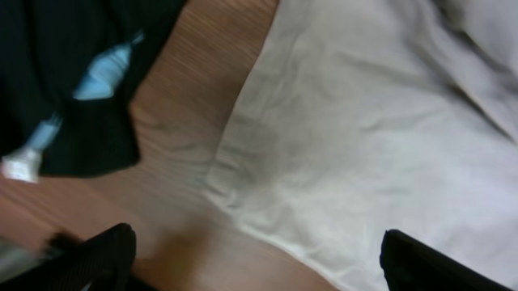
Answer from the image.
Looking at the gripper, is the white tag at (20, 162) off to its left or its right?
Left.
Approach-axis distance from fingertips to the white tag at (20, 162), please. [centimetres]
Around 18.5 centimeters.
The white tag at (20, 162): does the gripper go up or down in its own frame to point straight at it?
Down.
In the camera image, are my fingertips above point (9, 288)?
Yes.
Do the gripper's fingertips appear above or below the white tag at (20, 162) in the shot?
Below.
